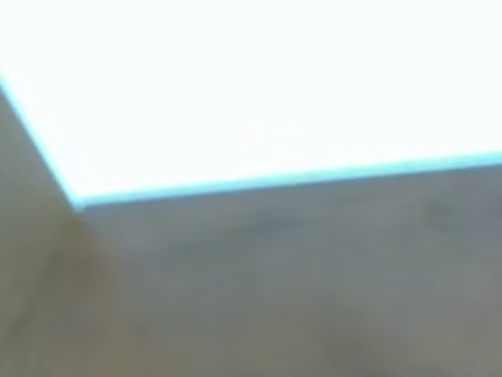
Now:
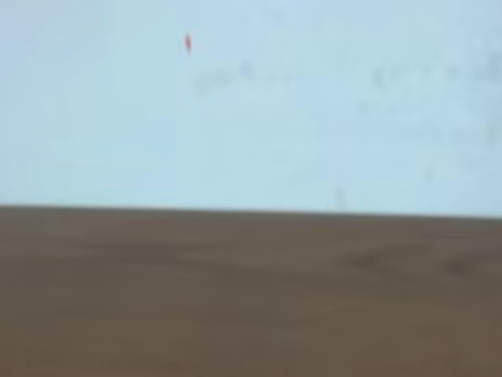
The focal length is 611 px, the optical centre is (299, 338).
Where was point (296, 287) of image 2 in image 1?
[385, 245]
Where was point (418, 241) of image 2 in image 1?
[470, 187]
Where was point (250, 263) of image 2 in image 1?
[347, 228]
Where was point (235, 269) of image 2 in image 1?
[337, 235]
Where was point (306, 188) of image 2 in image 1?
[378, 153]
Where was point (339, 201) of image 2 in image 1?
[405, 159]
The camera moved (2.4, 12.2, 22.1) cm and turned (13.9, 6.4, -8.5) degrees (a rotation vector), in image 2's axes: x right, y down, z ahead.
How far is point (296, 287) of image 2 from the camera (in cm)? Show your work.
In image 1: (385, 245)
Lens distortion: small
Corrected for the turn = (385, 245) rotated by (-13.9, -6.4, 8.5) degrees = (317, 402)
Disparity in y = 402 − 287 = 115 px
Pixels from centre = 402 − 338 = 64 px
Depth = (focal length × move down − pixels from centre × move ahead) / disparity = (611 × 12.2 − 64 × 22.1) / 115 = (7454.2 − 1414.4) / 115 = 6039.8 / 115 = 52.5 cm
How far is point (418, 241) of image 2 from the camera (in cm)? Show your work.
In image 1: (470, 187)
Lens distortion: small
Corrected for the turn = (470, 187) rotated by (-13.9, -6.4, 8.5) degrees = (404, 360)
Disparity in y = 360 − 241 = 119 px
Pixels from centre = 360 − 338 = 22 px
Depth = (focal length × move down − pixels from centre × move ahead) / disparity = (611 × 12.2 − 22 × 22.1) / 119 = (7454.2 − 486.2) / 119 = 6968 / 119 = 58.6 cm
